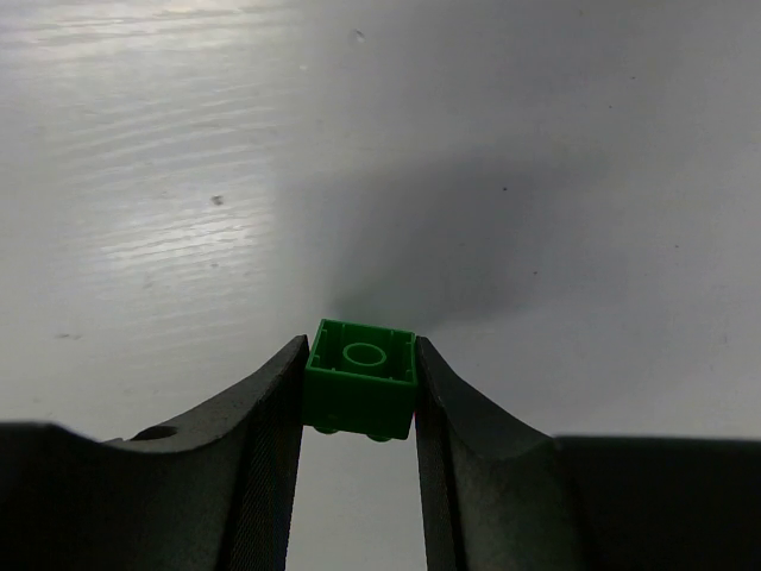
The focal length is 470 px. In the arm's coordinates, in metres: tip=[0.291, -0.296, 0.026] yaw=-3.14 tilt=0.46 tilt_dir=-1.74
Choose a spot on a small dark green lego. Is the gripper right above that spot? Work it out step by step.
Small dark green lego: at (360, 378)
Spot straight below the gripper: (360, 343)
Gap right in the picture ≈ -0.001 m
Gap up in the picture ≈ 0.009 m (as if seen from straight overhead; perspective puts the point's pixel below the landing spot)
Picture right, in the arm's axes = (cos(yaw), sin(yaw)) = (cos(-3.14), sin(-3.14)) = (-1.000, -0.002)
Picture up, in the arm's axes = (-sin(yaw), cos(yaw)) = (0.002, -1.000)
Move = gap right × picture right + gap up × picture up = -0.001 × (-1.000, -0.002) + 0.009 × (0.002, -1.000) = (0.001, -0.009) m
Goal = tip + move = (0.291, -0.296) + (0.001, -0.009) = (0.292, -0.305) m
Distance to move = √(0.001² + (-0.009)²) = 0.009 m
Lined up (within 0.02 m)? 0.009 < 0.02, so yes
